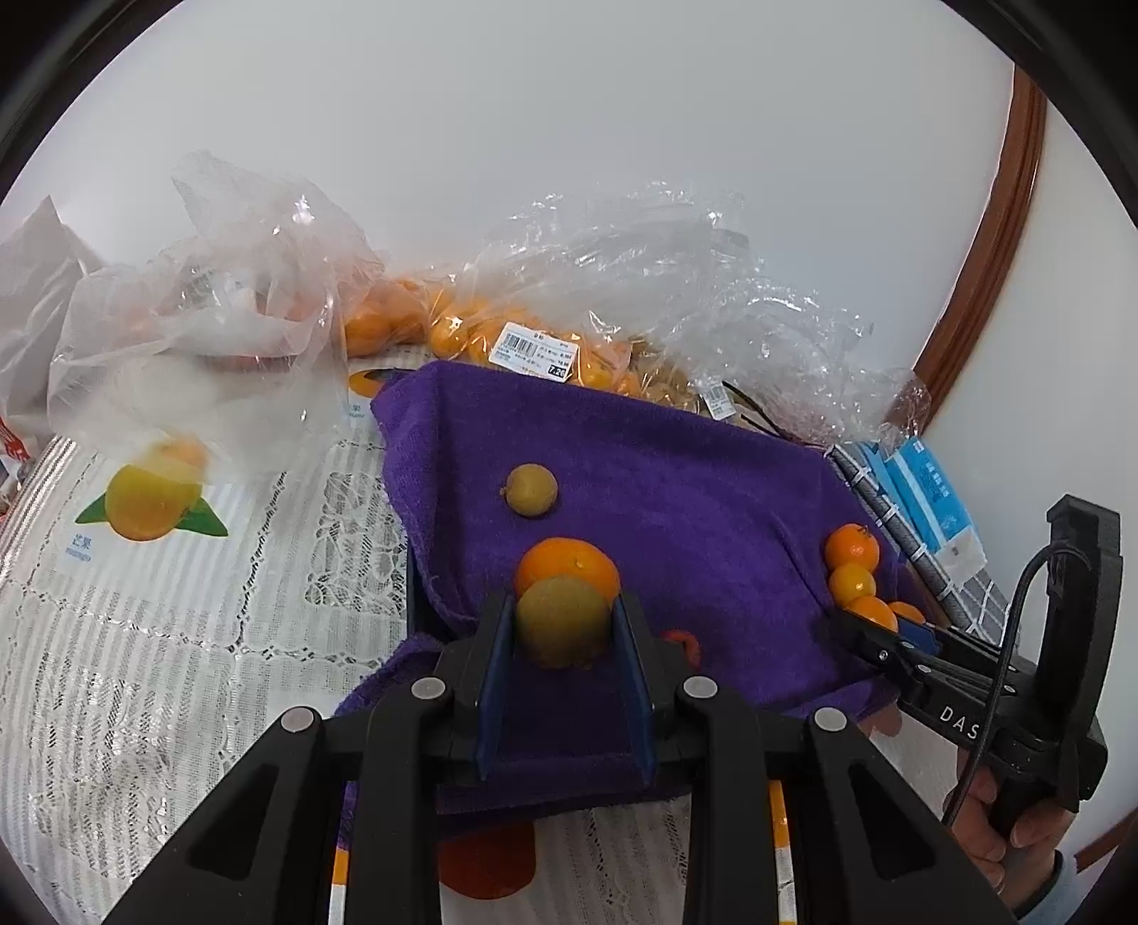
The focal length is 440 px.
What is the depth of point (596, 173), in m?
0.306
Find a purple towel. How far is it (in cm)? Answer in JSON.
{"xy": [641, 484], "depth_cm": 26.3}
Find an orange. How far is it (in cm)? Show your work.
Pixel: (567, 563)
Edge pixels: (518, 564), (618, 573)
Size in pixels = √((618 − 518)² + (573 − 564)²) = 100 px
True size ≈ 3.8 cm
Depth = focal length × true size ÷ size in pixels = 440 × 3.8 ÷ 100 = 16.7 cm
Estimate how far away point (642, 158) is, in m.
0.301
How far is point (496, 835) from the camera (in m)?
0.104
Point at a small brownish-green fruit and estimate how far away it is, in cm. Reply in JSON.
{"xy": [562, 621], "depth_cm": 11.1}
